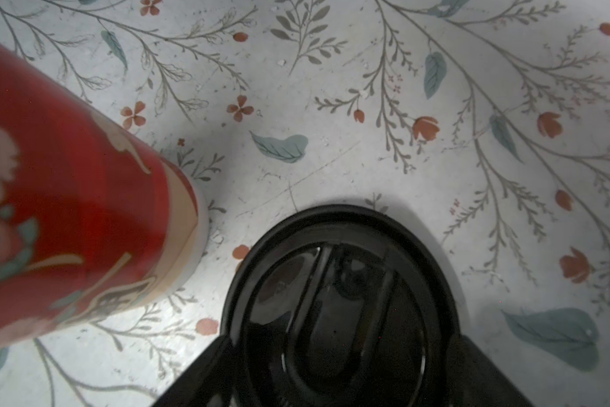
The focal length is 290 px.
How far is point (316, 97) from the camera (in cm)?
14.3
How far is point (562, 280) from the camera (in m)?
0.12
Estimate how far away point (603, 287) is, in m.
0.12
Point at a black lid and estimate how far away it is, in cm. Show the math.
Location: (338, 324)
Endpoints: (223, 330), (458, 327)
Size in pixels = sqrt((458 - 223)^2 + (330 - 327)^2) = 235 px
True size: about 9.0 cm
Depth = focal length * true size / size in pixels = 290 * 9.0 / 235 = 11.1 cm
